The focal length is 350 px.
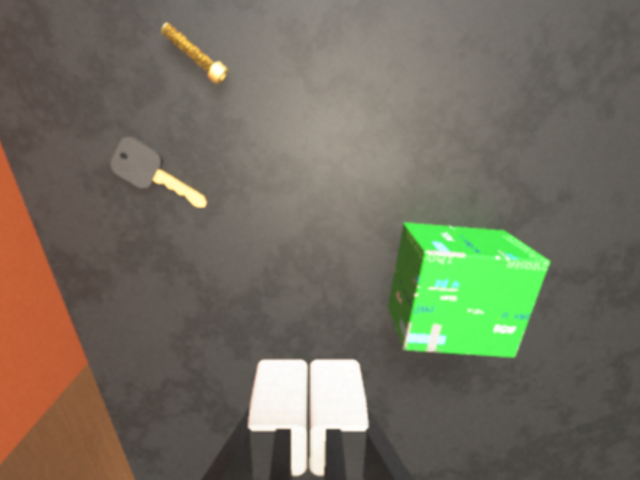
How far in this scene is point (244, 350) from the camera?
0.777 ft

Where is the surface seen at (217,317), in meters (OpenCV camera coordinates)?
(-0.068, 0.051, 0.227)

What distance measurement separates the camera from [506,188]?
0.20 m

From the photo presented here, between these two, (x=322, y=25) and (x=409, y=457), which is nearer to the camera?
(x=322, y=25)

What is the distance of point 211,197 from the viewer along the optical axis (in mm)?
197

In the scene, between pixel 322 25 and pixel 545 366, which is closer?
pixel 322 25

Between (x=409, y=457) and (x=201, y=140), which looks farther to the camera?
(x=409, y=457)

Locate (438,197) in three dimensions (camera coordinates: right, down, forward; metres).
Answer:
(0.068, -0.025, 0.200)

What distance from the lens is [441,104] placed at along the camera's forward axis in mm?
181

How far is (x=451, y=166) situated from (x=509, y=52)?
6.0cm

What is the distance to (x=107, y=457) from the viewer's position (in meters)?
1.20

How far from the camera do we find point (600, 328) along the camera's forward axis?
23.5 cm

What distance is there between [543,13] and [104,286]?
0.28 meters

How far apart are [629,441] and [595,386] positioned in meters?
0.07

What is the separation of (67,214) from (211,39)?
5.10 inches

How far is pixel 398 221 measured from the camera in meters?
0.20

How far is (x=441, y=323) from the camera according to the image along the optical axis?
7.05 inches
